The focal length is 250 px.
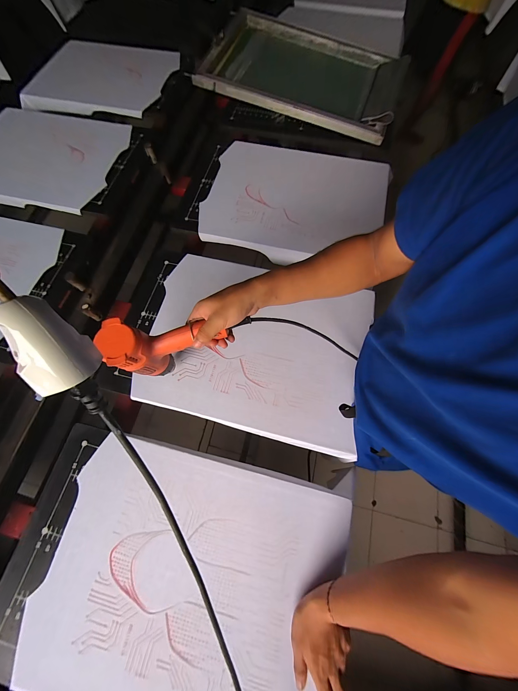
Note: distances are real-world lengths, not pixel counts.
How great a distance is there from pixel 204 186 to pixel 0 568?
3.418ft

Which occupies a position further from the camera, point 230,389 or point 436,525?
point 436,525

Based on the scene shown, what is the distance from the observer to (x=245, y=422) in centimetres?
53.4

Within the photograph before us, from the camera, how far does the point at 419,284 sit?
30.6 cm

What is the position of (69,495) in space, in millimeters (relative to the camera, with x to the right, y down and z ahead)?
(-381, 300, 494)

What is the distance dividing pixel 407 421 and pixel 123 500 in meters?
0.53

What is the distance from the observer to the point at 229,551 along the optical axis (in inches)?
18.13

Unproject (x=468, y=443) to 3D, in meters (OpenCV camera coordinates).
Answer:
(0.203, 0.095, 0.238)

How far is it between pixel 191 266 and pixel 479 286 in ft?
1.98

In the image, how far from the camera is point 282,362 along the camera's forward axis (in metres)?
0.58

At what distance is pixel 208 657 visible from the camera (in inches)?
16.20

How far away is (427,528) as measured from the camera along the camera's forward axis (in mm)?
1259

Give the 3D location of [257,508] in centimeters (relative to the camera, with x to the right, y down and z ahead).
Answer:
(-0.4, 31.8, 48.1)

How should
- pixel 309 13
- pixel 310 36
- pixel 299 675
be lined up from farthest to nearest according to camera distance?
pixel 309 13
pixel 310 36
pixel 299 675

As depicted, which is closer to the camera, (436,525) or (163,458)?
(163,458)

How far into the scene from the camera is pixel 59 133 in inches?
34.79

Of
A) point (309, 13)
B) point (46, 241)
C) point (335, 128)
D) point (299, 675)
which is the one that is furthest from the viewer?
point (309, 13)

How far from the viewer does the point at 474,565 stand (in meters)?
0.26

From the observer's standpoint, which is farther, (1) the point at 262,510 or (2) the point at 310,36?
(2) the point at 310,36

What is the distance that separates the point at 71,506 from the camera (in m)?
0.49

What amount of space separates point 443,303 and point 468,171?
12.5cm

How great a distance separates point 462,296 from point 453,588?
0.30m

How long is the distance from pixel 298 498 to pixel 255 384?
9.56 inches
